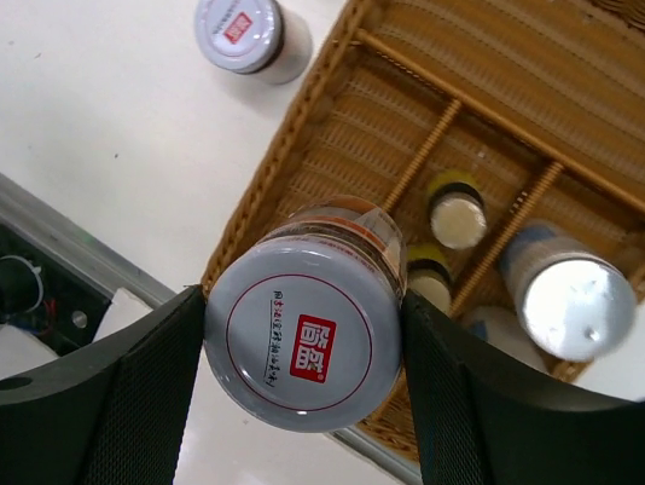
Q: Could you tell me the width of the lid at (303, 336)?
A: Roughly 5.8 cm.
Q: How far off is the wicker tray from whoever took this picture?
A: Roughly 36.7 cm.
Q: What distance separates the white-lidded jar at (249, 36) from the camera?
A: Roughly 32.8 cm.
